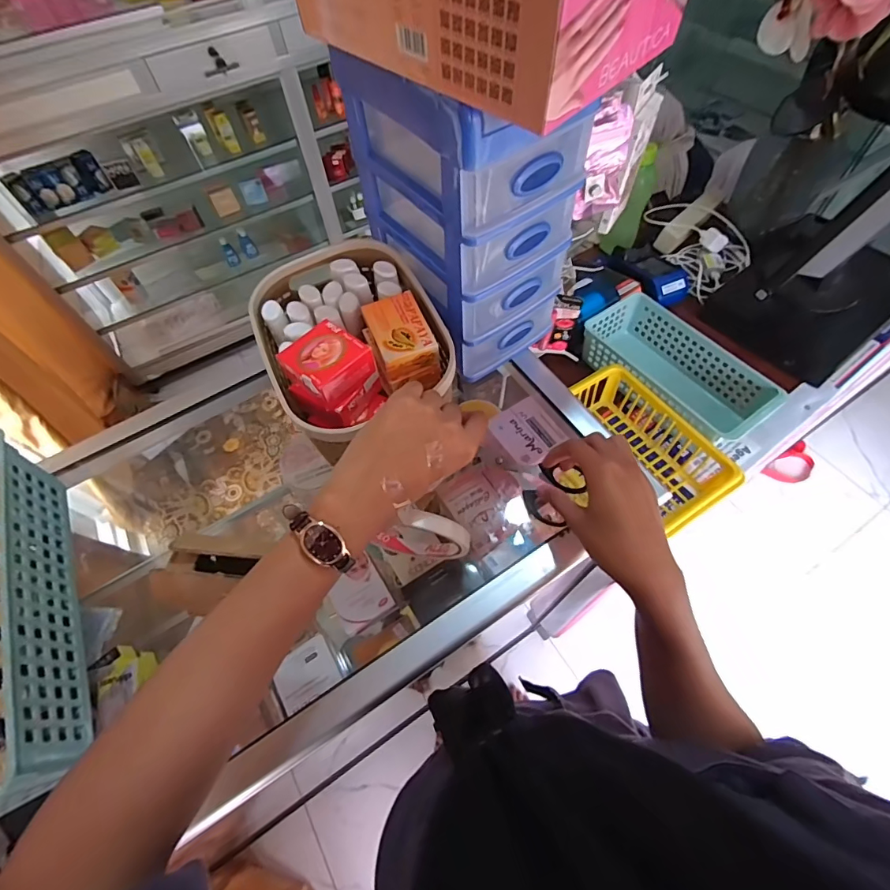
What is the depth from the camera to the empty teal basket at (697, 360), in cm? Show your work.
Edges: (595, 316), (757, 424)
Real span across the line of sight ~ 32.9 cm
Apparent span = sqrt((757 - 595)**2 + (424 - 316)**2) = 195 px
Focal length ~ 450 px
Depth = focal length * real span / apparent span = 450 * 32.9 / 195 = 75.9 cm
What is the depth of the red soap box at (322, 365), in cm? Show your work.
Edges: (297, 339), (368, 392)
Real span across the line of sight ~ 7.6 cm
Apparent span = sqrt((368 - 297)**2 + (392 - 339)**2) = 89 px
Depth = focal length * real span / apparent span = 450 * 7.6 / 89 = 38.4 cm
